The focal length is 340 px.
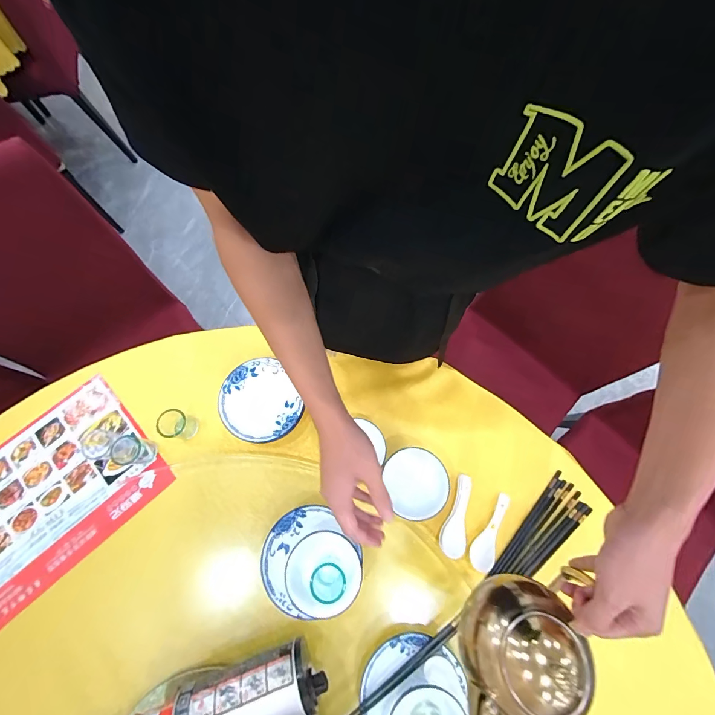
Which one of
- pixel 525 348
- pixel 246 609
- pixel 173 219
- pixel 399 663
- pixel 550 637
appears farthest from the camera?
pixel 173 219

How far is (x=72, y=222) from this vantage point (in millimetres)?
842

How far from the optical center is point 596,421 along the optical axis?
971 mm

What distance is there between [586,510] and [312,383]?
0.587m

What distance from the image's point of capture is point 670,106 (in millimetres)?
225

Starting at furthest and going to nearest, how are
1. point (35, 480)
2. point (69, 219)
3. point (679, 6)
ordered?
point (69, 219)
point (35, 480)
point (679, 6)

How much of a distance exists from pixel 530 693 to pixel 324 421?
335 millimetres

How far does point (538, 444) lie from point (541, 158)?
0.584 m

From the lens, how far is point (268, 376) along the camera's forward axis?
0.684m

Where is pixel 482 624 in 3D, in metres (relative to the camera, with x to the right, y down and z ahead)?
(0.139, 0.299, 0.378)

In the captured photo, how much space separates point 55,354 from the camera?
2.946 ft

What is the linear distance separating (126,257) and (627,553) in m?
1.266

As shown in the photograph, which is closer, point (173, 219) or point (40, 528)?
point (40, 528)

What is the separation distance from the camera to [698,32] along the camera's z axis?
21.1cm

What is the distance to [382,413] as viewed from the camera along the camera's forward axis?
0.688m

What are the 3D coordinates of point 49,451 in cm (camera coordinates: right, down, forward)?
(-59.2, 18.0, 65.8)

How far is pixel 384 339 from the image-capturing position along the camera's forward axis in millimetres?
541

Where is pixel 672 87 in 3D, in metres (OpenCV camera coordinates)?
(0.207, -0.178, 0.224)

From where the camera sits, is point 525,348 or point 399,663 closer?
point 399,663

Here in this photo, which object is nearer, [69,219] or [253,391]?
[253,391]

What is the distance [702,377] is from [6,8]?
2.452 meters

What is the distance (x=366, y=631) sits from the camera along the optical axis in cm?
56.7

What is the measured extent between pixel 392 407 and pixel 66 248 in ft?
2.928
